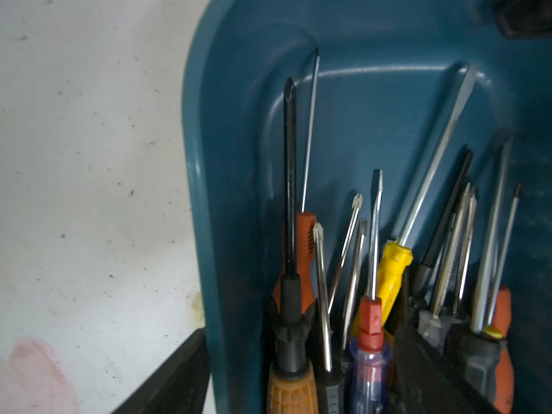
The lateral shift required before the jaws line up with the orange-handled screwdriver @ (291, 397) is 0.2in to the left.
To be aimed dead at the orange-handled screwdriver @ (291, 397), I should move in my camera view down.
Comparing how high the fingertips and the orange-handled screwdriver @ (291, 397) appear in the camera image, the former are higher.
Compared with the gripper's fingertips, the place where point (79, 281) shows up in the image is higher.
